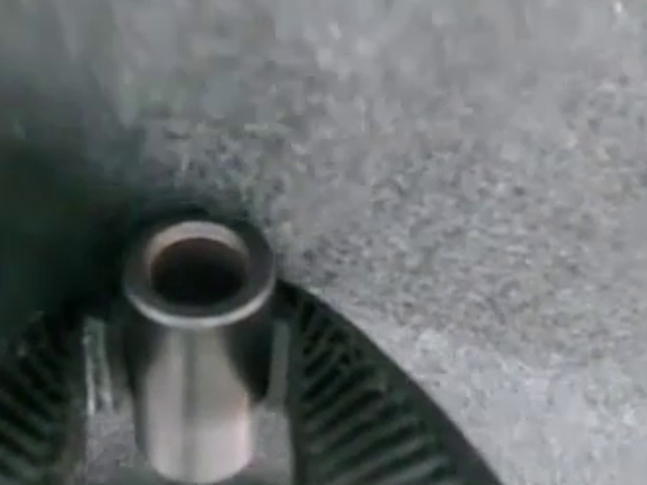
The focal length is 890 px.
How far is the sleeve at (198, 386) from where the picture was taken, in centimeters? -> ~11.5 centimeters.
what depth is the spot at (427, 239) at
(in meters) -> ~0.128 meters.
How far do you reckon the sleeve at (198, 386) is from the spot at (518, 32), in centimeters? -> ~5.9 centimeters.
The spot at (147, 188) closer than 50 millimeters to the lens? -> No.
